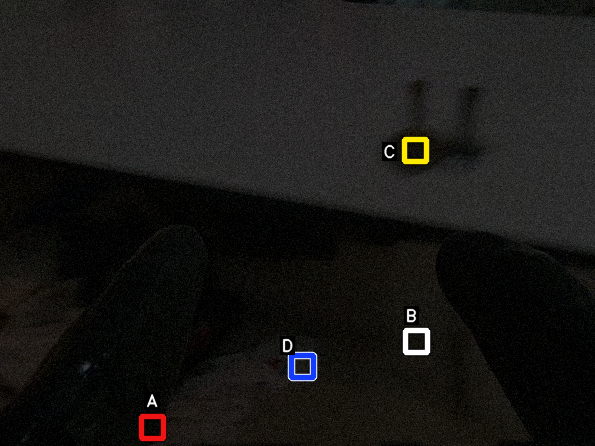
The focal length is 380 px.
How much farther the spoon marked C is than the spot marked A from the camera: 7.6 inches.
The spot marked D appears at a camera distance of 32.6 inches.
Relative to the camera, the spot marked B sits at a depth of 34.0 inches.
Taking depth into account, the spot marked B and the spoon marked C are 28.0 inches apart.
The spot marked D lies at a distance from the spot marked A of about 32.0 inches.
